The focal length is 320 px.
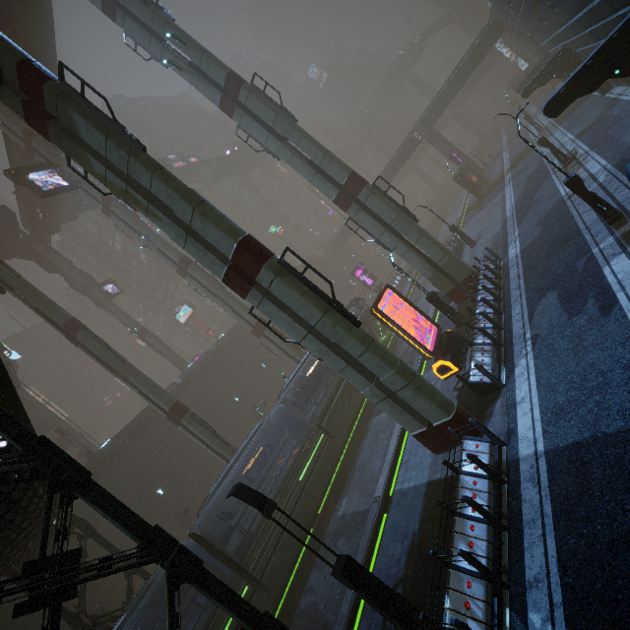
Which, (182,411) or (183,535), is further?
(183,535)

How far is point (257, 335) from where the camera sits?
29.8m

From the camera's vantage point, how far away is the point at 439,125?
71.9m

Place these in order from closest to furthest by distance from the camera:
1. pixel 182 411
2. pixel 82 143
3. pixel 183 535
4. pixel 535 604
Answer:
1. pixel 535 604
2. pixel 82 143
3. pixel 182 411
4. pixel 183 535

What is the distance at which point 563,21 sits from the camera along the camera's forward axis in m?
19.8

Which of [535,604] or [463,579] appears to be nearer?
[535,604]

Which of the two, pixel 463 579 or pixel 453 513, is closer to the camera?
pixel 463 579

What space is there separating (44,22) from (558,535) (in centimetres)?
4697

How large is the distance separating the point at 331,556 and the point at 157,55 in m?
29.4

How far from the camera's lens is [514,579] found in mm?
6746

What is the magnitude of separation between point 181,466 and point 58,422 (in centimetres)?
1840

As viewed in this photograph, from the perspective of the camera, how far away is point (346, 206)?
19156 mm

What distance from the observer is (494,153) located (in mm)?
51375

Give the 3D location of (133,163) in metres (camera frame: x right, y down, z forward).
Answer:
(-5.93, -4.93, 10.28)

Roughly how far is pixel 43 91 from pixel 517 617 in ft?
61.5

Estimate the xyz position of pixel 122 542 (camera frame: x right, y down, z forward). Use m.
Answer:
(-15.86, 18.78, 25.95)

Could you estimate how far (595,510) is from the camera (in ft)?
20.9

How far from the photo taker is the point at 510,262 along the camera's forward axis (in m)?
17.8

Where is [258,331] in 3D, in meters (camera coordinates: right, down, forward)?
(-5.26, 1.51, 29.25)

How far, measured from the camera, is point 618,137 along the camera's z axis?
672 inches

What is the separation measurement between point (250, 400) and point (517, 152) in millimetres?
42998

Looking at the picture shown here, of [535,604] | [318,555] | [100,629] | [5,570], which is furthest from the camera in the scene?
[100,629]

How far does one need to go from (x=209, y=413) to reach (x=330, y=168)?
1117 inches
